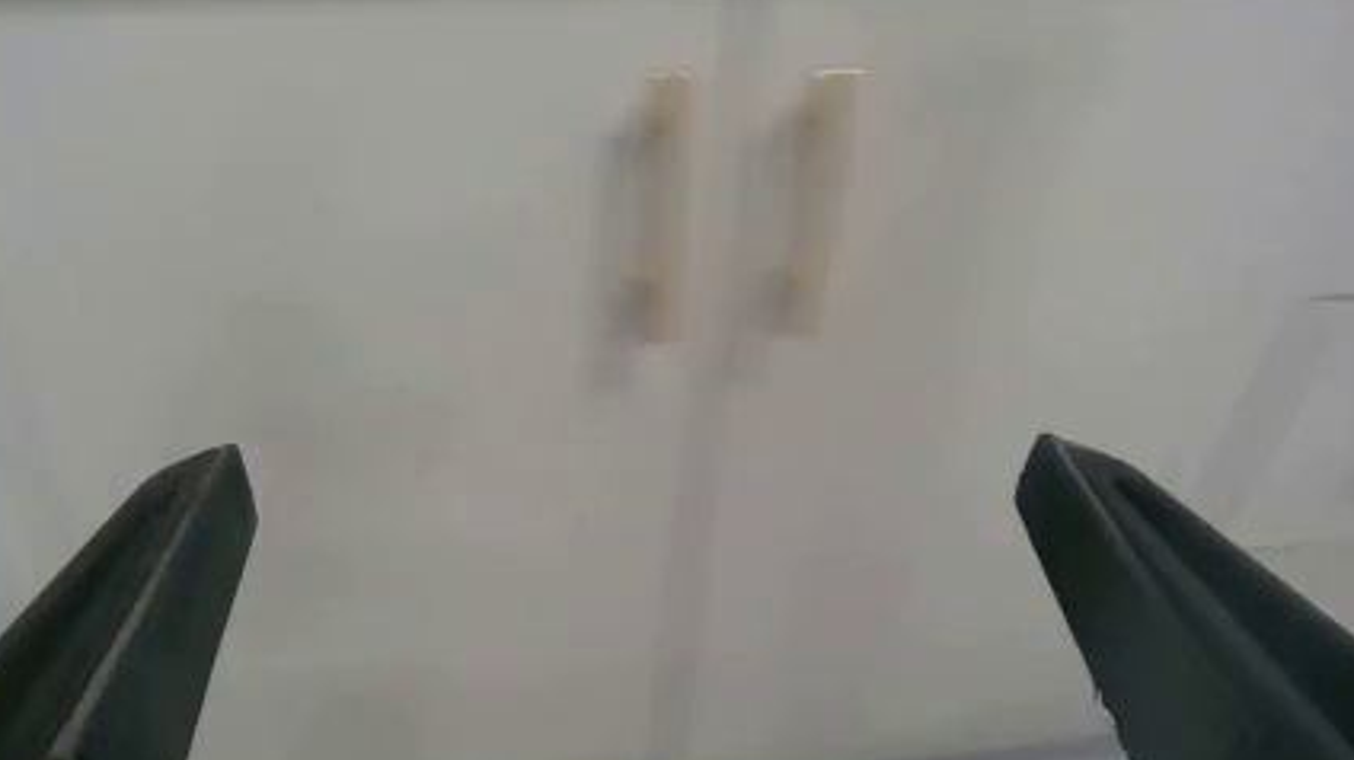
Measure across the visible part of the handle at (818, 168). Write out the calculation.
Real span ≈ 14.7 cm
Edges: (797, 333), (832, 71)
Span in pixels = √((832 - 797)² + (333 - 71)²) = 264 px
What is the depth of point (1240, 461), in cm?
75.2
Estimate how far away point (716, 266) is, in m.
0.58
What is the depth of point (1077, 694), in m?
0.91
